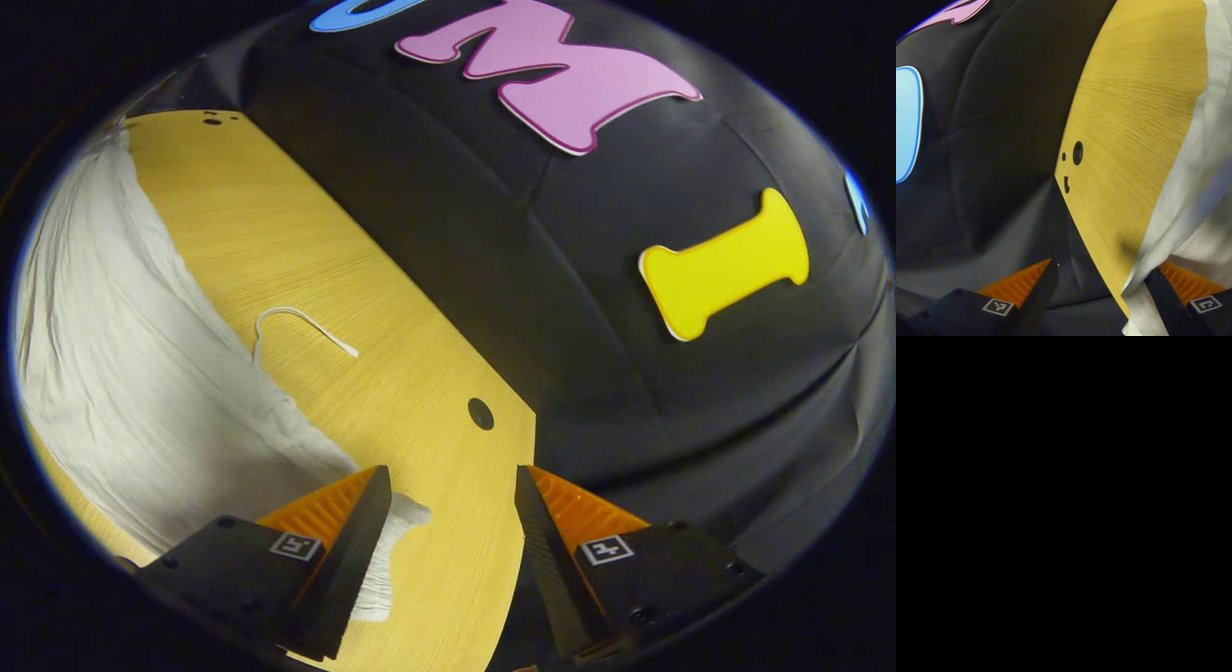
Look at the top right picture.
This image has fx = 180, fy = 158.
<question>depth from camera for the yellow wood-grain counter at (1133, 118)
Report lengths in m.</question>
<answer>0.213 meters</answer>
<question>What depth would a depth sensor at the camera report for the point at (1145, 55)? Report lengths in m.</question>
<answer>0.184 meters</answer>
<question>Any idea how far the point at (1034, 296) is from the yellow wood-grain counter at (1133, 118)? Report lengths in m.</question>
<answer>0.235 meters</answer>
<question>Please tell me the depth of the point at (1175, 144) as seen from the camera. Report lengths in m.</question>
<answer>0.147 meters</answer>
